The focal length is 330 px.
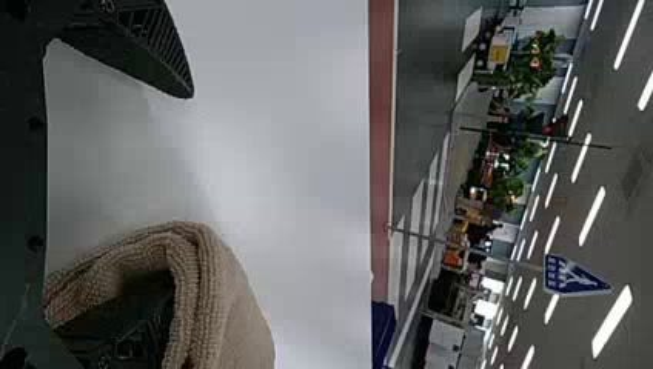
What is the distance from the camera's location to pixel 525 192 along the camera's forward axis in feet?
33.00

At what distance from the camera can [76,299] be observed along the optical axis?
0.509 feet

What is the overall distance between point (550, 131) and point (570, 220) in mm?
2089

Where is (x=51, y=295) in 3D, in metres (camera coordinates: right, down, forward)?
(-0.127, 0.052, 0.152)

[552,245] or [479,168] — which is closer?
[552,245]

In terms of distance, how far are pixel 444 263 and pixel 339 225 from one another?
337.30 inches

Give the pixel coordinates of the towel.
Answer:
(219, 306)

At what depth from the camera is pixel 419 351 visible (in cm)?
806.0

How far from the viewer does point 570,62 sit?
30.716ft

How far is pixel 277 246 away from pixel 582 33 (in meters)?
12.32

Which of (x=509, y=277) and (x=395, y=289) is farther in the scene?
(x=509, y=277)

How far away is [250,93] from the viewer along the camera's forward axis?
23.9cm

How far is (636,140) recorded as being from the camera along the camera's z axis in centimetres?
476.7

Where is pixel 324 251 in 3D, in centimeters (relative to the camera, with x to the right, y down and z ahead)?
(-0.3, 8.4, 41.0)

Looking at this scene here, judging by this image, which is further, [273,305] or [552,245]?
[552,245]

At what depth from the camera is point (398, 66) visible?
3.02 m

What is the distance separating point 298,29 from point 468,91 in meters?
7.56

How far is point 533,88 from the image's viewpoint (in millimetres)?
7959
